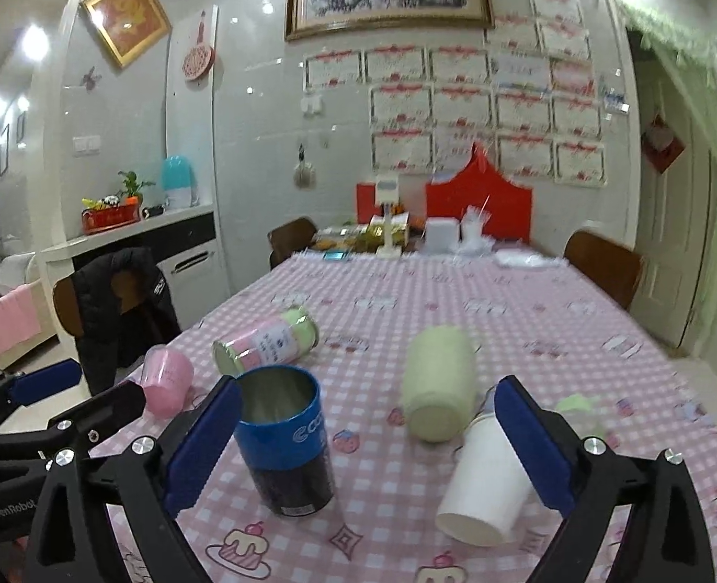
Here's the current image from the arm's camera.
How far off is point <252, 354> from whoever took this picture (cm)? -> 36.1 cm.
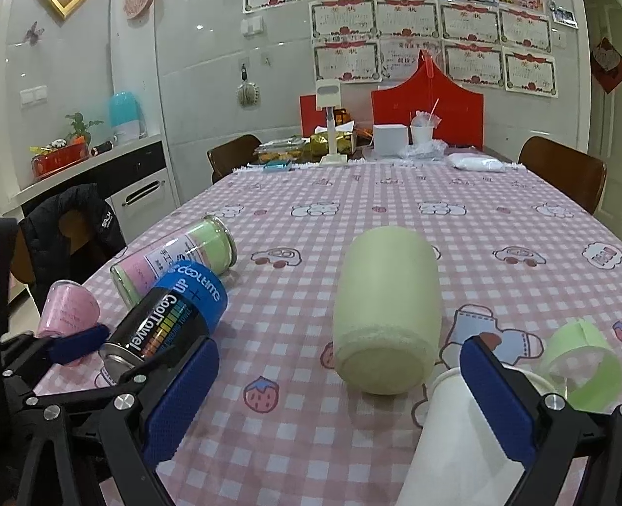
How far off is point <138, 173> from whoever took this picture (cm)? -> 126.6 cm.
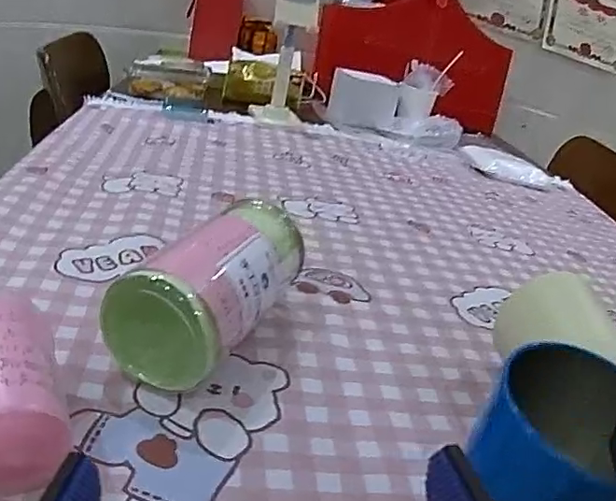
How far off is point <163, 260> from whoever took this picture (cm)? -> 27.8 cm.
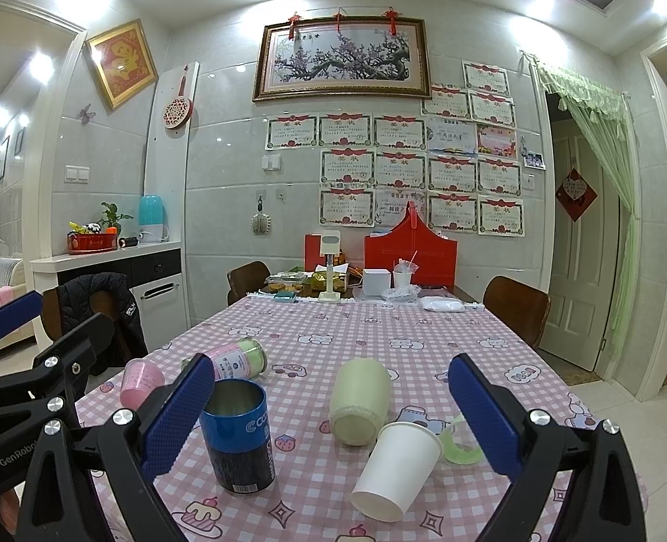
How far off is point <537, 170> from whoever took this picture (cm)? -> 127.9 cm.
